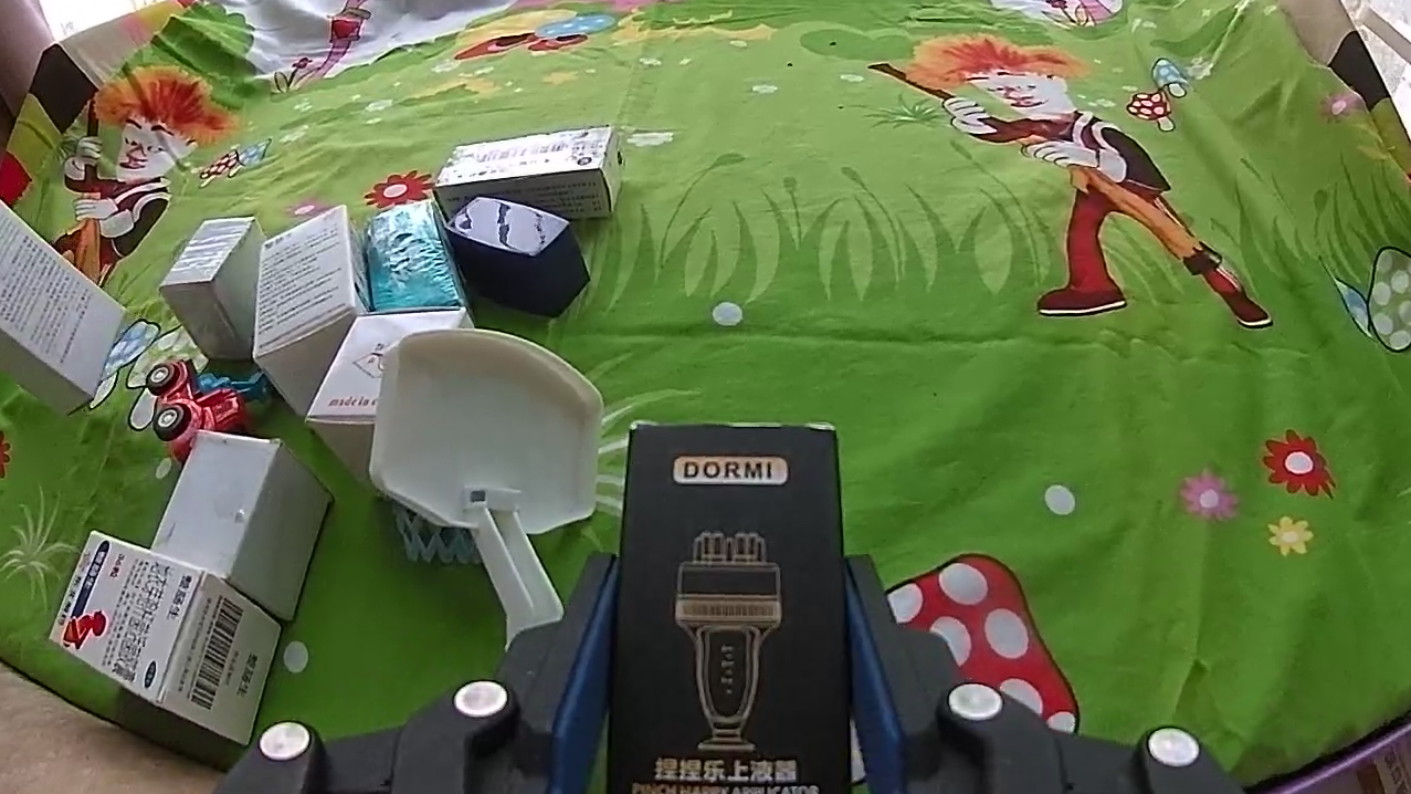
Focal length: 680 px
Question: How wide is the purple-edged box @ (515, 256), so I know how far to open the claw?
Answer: 3.6 centimetres.

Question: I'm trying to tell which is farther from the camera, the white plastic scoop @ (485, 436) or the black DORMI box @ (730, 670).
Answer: The white plastic scoop.

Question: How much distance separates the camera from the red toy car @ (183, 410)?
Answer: 17.2 centimetres.

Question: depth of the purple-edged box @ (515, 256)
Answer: 21.5 centimetres.

